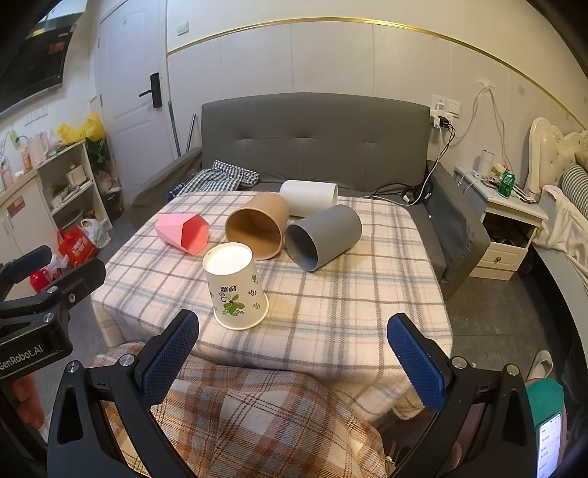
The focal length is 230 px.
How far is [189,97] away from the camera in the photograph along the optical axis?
1.023 meters

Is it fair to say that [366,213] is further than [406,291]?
Yes

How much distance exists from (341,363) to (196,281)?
226 mm

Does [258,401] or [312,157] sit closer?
[258,401]

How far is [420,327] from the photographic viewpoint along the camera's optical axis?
0.234 meters

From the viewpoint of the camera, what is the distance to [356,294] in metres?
0.284

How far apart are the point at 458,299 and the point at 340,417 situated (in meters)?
0.969

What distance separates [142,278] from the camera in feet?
1.018

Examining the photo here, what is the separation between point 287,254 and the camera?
1.157 feet

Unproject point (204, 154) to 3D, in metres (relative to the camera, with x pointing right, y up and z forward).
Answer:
(-0.494, 0.504, 1.105)

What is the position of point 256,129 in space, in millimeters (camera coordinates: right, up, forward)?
(-182, 563, 979)

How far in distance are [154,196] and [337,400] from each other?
40.66 inches

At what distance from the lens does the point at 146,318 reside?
9.79 inches

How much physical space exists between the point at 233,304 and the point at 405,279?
0.777ft

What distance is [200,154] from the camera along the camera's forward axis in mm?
1120

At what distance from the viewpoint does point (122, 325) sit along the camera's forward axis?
27.1 centimetres

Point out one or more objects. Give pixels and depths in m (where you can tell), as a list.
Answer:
- brown cup (259, 224): 0.400 m
- white cup (309, 197): 0.392 m
- grey cup (323, 235): 0.289 m
- nightstand (507, 228)
- plaid table (349, 294): 0.284 m
- pink faceted cup (183, 234): 0.325 m

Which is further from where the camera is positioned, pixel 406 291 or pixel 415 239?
pixel 415 239
